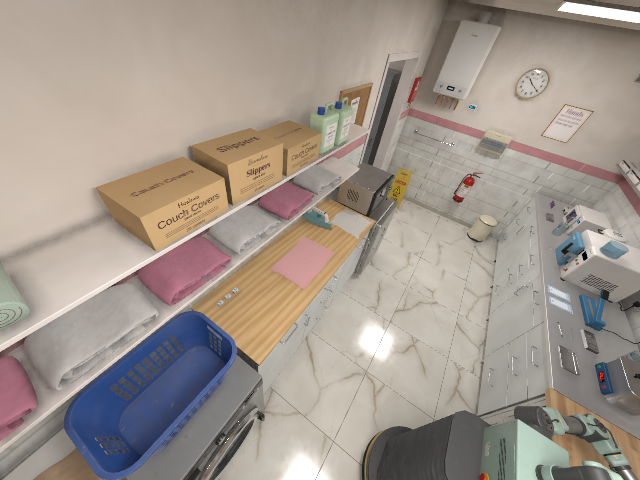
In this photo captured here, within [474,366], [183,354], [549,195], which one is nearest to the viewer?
[183,354]

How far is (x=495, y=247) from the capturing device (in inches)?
148.86

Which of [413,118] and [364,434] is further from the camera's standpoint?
[413,118]

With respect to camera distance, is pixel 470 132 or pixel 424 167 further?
pixel 424 167

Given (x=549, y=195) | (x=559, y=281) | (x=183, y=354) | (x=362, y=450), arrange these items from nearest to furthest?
(x=183, y=354)
(x=362, y=450)
(x=559, y=281)
(x=549, y=195)

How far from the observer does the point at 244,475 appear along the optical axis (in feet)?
5.378

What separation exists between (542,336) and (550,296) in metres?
0.394

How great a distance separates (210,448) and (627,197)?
170.50 inches

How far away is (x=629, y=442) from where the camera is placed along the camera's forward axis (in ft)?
4.220

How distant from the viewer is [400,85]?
307.3cm

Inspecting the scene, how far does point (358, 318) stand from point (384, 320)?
11.33 inches

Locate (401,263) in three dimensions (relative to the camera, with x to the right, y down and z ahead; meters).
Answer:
(1.095, 0.316, 3.253)

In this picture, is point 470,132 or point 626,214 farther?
point 470,132

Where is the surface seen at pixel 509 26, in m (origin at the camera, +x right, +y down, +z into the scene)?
(2.081, -2.344, 2.657)

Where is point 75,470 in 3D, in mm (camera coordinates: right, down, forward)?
(-994, 937, 984)

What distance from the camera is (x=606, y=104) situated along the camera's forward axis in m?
2.581

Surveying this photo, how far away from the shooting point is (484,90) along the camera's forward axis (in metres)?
3.046

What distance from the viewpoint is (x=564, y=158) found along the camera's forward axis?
9.778 ft

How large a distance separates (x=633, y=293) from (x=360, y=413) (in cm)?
234.9

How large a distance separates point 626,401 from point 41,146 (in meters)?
2.816

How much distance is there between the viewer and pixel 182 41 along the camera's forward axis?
79.3 centimetres

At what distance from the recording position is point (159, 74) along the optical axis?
783 millimetres

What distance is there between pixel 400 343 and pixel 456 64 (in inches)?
127.26
